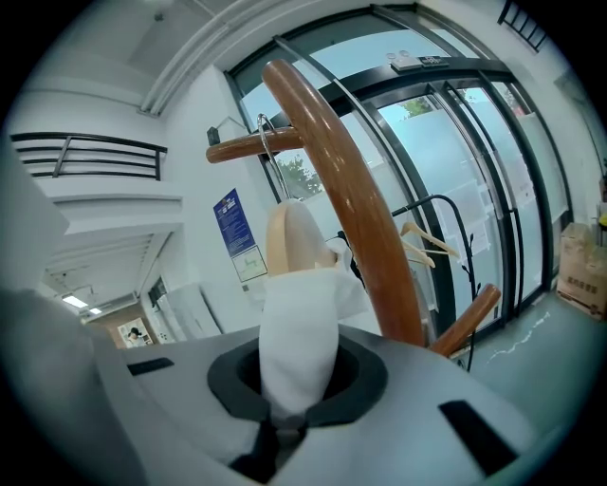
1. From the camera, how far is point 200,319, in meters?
1.17
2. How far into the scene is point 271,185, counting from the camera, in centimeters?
114
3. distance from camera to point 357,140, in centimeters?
96
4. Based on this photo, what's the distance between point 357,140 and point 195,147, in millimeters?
1511
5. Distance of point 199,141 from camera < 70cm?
No.
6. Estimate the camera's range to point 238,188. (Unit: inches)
37
